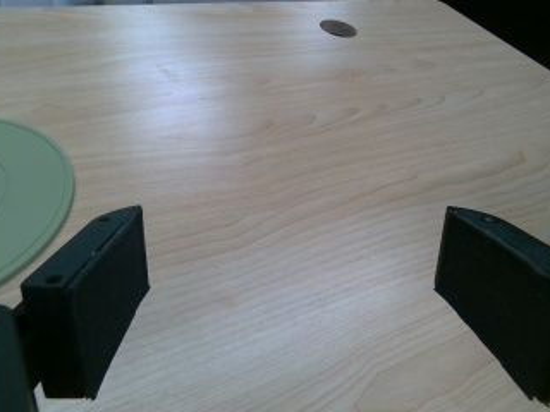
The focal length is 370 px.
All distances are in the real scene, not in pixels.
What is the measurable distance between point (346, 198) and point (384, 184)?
0.04 metres

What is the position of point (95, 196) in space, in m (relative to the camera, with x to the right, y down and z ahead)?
(-0.120, -0.006, 0.243)

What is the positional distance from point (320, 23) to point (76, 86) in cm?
31.6

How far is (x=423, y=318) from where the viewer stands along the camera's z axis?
229mm

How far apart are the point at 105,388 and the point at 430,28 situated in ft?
1.91

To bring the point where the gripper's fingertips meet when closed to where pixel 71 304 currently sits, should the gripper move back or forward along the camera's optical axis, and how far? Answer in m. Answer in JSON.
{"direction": "back", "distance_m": 0.053}

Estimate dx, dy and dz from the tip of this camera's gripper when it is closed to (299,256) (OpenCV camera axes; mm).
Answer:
(11, 25, 128)

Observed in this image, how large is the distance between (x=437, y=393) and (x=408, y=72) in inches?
13.92

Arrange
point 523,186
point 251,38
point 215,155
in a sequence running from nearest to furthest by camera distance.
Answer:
point 215,155 < point 523,186 < point 251,38

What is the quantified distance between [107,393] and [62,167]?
0.506ft

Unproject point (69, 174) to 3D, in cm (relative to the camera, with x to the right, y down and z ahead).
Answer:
(-13.9, -2.2, 24.6)

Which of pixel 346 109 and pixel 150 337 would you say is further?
pixel 346 109

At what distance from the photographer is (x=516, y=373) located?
71 mm

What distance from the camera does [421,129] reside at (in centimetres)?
36.6

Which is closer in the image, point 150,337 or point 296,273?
point 150,337

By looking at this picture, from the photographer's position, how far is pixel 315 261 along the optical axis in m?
0.24

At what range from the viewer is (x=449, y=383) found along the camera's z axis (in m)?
0.21

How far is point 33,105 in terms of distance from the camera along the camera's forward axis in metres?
0.29

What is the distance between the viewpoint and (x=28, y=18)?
0.38m

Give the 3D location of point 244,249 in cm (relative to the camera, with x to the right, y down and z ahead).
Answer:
(-1.9, 2.8, 23.8)

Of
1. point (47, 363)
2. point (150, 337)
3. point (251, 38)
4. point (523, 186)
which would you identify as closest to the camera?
point (47, 363)

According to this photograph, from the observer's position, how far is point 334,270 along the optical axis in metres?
0.24

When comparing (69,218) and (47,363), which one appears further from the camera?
(69,218)

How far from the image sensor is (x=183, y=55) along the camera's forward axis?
1.235ft

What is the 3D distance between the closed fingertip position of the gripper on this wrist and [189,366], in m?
0.11

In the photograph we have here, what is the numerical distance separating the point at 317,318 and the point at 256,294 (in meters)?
0.04

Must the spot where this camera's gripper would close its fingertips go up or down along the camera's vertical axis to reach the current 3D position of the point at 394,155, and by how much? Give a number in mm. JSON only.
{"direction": "up", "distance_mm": 52}
